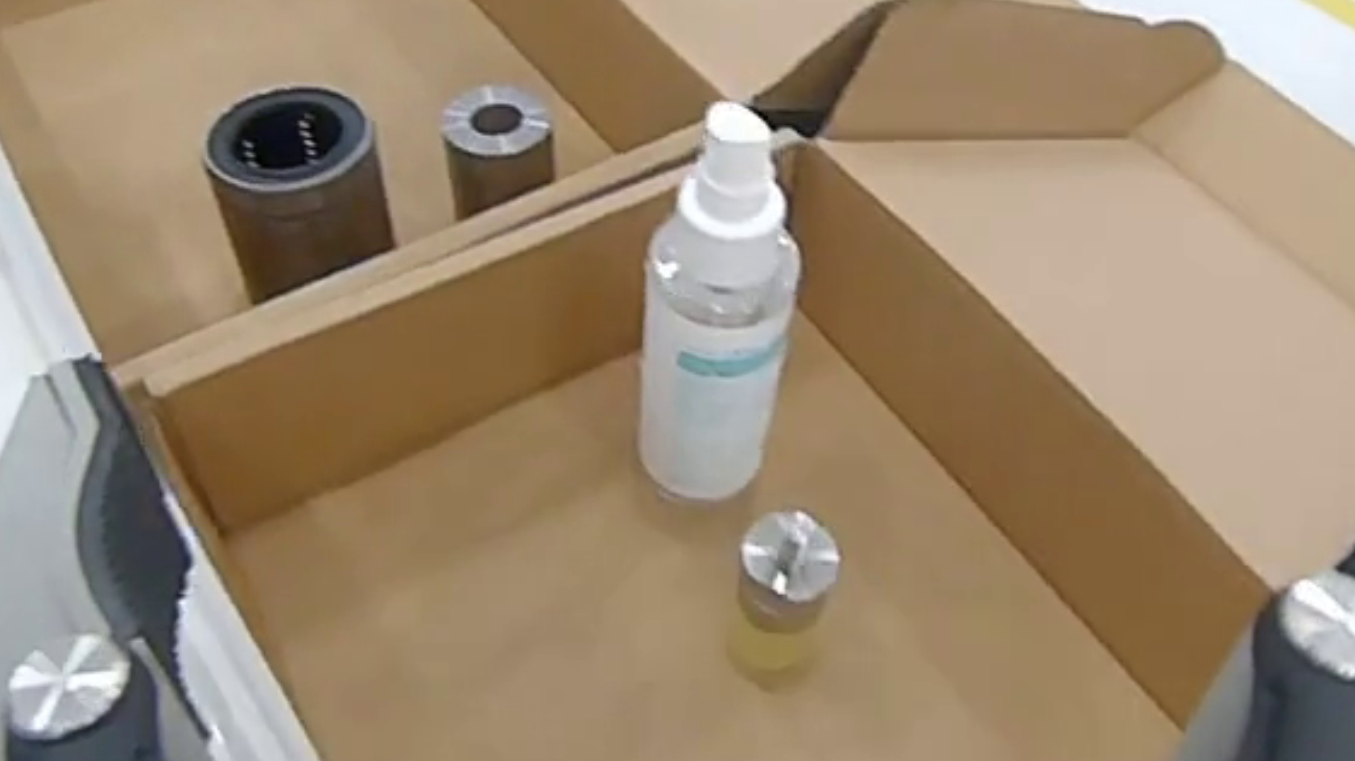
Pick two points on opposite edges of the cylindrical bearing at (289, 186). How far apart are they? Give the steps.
True size ~ 4.9 cm
Opposite edges: (220, 210), (378, 157)
Size in the image = sqrt((378 - 220)**2 + (210 - 157)**2) = 167 px
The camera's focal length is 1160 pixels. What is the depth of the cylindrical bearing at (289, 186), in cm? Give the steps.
Depth = focal length * true size / size in the image = 1160 * 4.9 / 167 = 34.0 cm
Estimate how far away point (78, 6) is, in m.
0.50
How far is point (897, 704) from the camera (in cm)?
32.7
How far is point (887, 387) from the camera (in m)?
0.40
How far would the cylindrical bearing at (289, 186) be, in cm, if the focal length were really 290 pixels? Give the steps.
Depth = focal length * true size / size in the image = 290 * 4.9 / 167 = 8.5 cm
